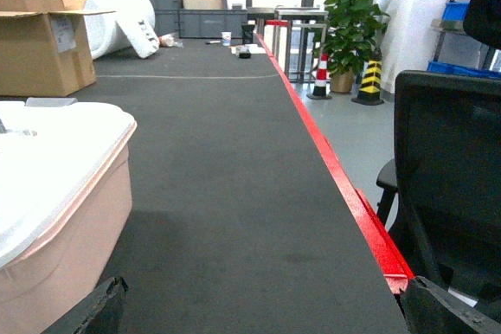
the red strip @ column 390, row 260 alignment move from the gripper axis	19.3 centimetres to the right; 21.1 centimetres down
